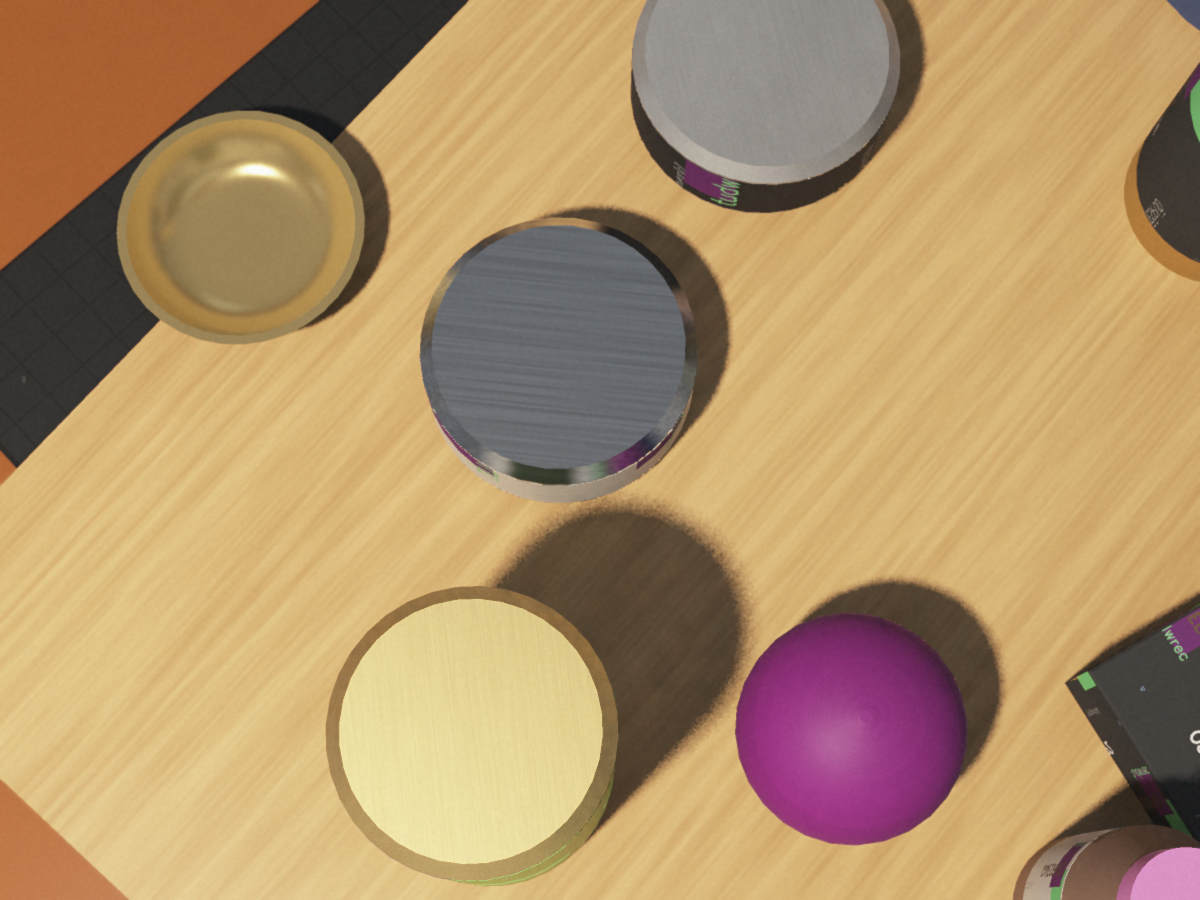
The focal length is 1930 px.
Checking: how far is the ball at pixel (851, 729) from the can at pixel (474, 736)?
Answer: Measured point to point, the ball at pixel (851, 729) and the can at pixel (474, 736) are 10.9 centimetres apart.
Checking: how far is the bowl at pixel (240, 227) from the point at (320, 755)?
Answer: Measured point to point, the bowl at pixel (240, 227) and the point at (320, 755) are 17.2 centimetres apart.
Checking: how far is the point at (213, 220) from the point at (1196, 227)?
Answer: Measured point to point, the point at (213, 220) and the point at (1196, 227) are 31.0 centimetres apart.
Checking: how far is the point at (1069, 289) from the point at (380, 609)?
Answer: Measured point to point, the point at (1069, 289) and the point at (380, 609) are 24.4 centimetres apart.
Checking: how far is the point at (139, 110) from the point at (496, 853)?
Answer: Measured point to point, the point at (139, 110) and the point at (496, 853) are 103.4 centimetres apart.
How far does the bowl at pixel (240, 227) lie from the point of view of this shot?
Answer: The bowl at pixel (240, 227) has a depth from the camera of 62.6 centimetres.
